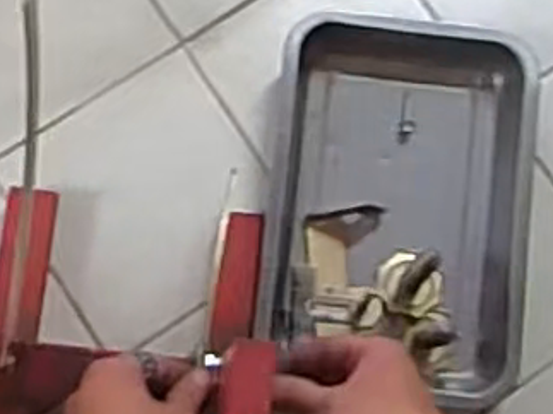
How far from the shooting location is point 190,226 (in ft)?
3.143

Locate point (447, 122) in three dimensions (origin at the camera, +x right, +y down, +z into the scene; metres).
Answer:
(0.151, -0.076, 0.981)

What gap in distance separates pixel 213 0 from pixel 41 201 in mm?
237

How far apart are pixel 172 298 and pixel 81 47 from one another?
9.31 inches

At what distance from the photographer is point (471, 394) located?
37.28 inches

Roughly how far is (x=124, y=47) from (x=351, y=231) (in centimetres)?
25.9

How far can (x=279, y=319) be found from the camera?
3.082 feet

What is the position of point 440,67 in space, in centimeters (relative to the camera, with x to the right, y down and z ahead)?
(14.5, -12.4, 97.8)

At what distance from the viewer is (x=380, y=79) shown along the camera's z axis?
0.973 meters

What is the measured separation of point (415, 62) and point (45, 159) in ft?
1.101

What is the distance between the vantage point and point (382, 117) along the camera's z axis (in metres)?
0.972

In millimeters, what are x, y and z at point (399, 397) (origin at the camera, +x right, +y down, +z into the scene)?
(69, 107, 628)

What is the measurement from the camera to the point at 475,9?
1.004 metres

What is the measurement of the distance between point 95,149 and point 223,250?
0.155 metres

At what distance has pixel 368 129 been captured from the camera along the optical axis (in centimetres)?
97.0

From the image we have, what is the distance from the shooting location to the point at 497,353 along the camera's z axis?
0.949m

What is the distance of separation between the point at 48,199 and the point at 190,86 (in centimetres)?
16.1

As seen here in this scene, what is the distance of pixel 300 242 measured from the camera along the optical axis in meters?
0.950
